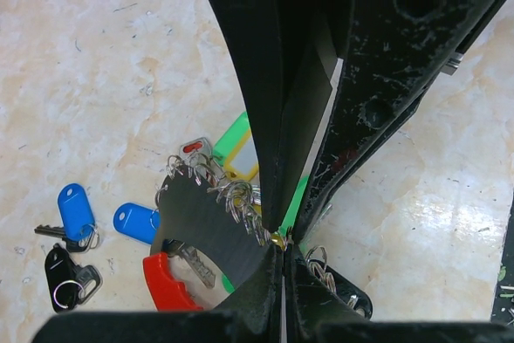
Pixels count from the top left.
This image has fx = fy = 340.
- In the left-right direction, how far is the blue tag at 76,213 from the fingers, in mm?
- 151 mm to the left.
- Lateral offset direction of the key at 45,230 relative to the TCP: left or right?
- Left.
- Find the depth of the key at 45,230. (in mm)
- Approx. 250 mm.
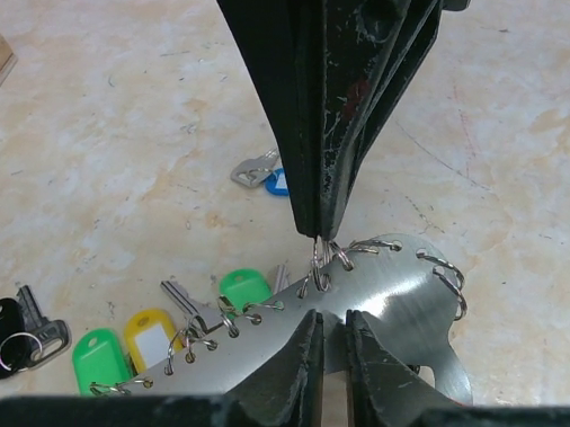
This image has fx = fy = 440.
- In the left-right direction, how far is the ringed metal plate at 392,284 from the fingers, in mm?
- 20 mm to the right.
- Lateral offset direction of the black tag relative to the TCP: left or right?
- Left.
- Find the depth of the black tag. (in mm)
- Approx. 223 mm.
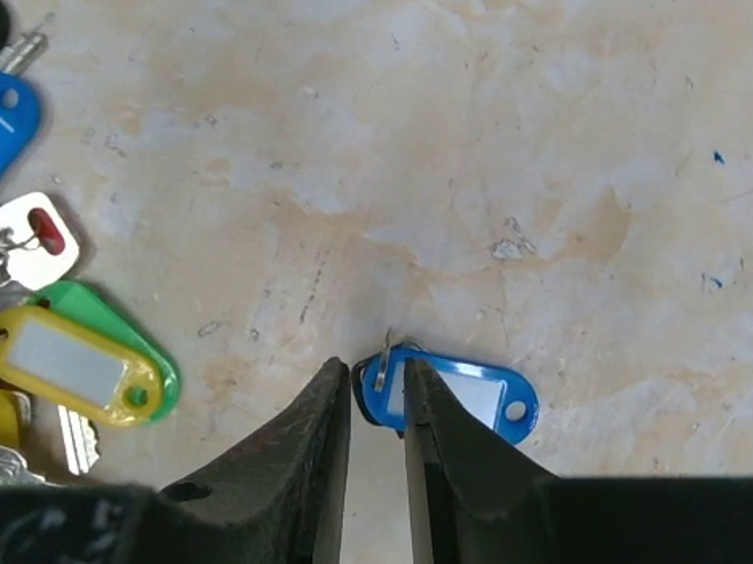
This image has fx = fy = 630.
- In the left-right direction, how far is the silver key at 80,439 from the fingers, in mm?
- 85 mm to the left.
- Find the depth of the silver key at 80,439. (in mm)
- Approx. 176 mm.
